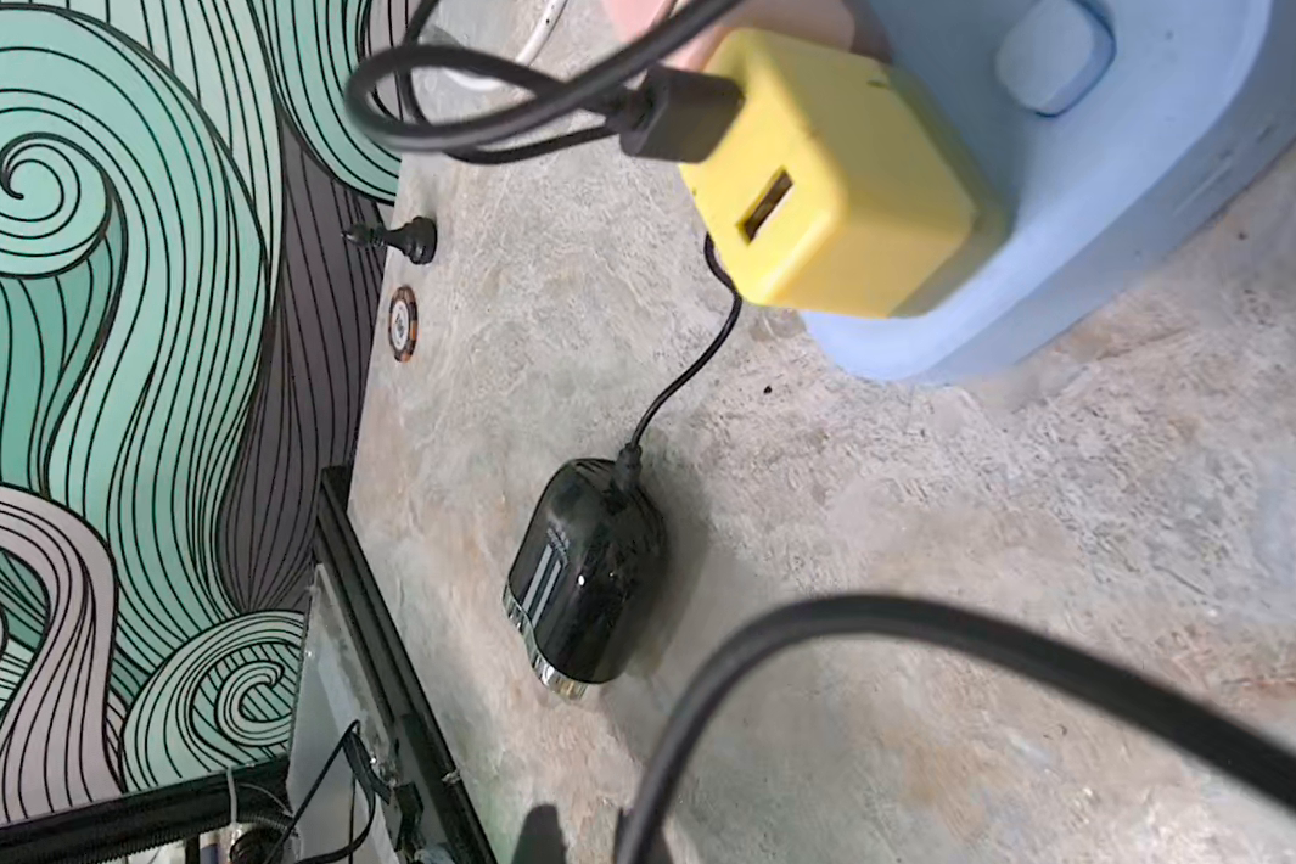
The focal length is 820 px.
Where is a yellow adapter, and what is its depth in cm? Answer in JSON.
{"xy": [854, 217], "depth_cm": 12.2}
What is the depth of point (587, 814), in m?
0.30
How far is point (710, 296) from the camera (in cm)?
24.3
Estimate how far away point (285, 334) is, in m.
0.53
